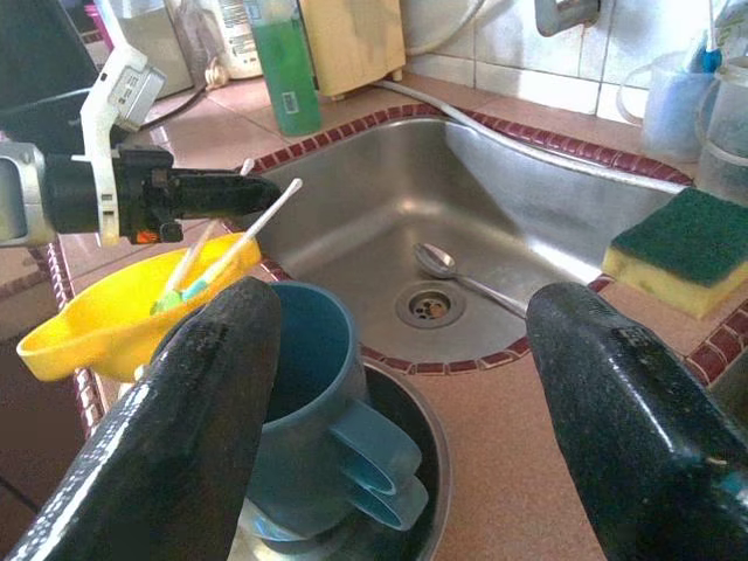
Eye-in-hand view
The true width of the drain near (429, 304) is 8.3 cm.
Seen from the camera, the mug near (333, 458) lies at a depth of 17.1 cm.
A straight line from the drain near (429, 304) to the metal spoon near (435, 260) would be 6.9 cm long.
